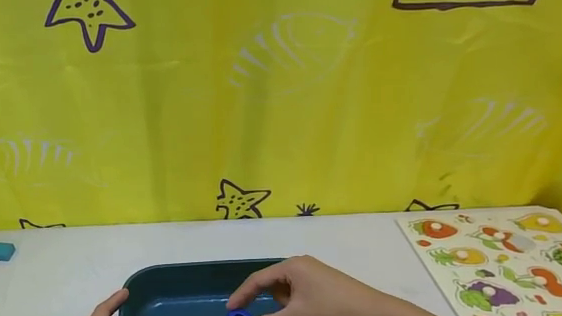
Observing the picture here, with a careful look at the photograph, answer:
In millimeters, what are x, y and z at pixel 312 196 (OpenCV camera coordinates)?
(46, 66, 758)

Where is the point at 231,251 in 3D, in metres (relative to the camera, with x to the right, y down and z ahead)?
(-0.065, 0.145, 0.664)

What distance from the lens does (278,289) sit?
503mm

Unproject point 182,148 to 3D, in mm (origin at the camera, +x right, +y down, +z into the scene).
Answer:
(-133, -17, 653)

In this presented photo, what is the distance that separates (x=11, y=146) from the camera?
22.81 inches

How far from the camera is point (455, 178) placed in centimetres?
77.8

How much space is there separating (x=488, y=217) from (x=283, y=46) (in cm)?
41.7

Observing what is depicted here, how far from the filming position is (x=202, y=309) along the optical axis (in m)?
0.563

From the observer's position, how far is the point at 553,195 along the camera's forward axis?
839 millimetres

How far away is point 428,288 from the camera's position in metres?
0.647

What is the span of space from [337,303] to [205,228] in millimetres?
313

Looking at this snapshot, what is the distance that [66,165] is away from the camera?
2.040ft

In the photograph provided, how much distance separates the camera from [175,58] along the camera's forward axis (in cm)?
56.7

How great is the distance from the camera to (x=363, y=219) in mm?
772
